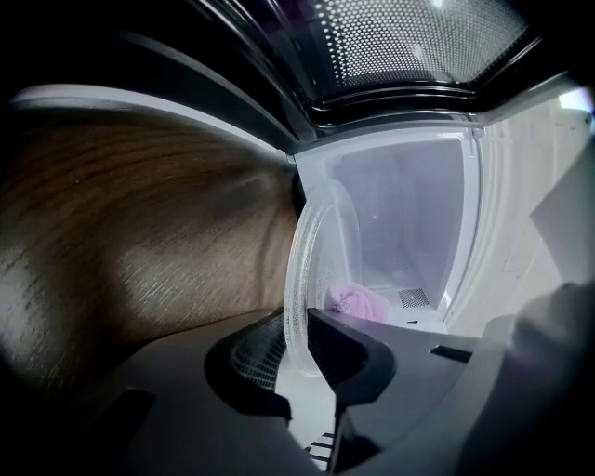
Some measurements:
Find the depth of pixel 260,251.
11.2 centimeters from the camera.
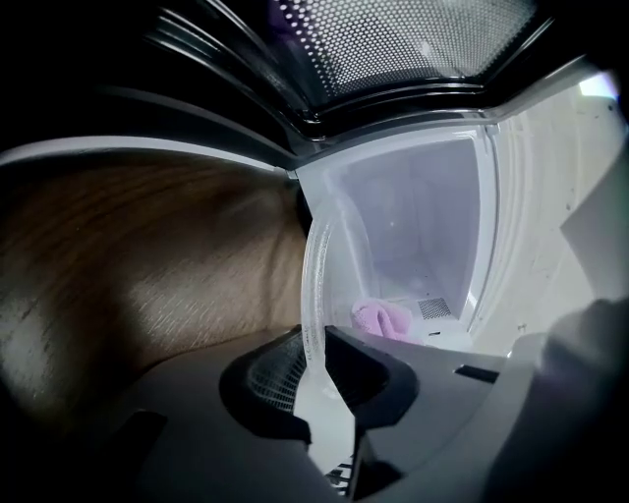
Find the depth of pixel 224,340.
7.0 centimeters from the camera.
